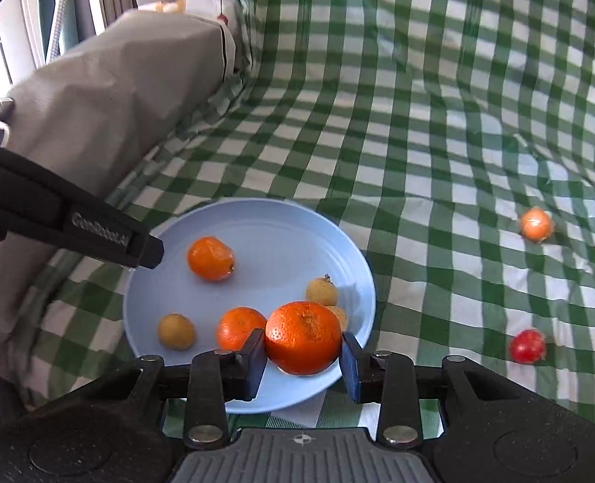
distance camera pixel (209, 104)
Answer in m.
0.470 m
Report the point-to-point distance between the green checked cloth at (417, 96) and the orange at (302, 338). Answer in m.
0.494 m
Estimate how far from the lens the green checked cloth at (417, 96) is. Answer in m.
0.483 m
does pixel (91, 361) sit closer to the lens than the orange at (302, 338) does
nope
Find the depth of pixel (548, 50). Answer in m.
0.385 m
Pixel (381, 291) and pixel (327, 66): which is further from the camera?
pixel (327, 66)
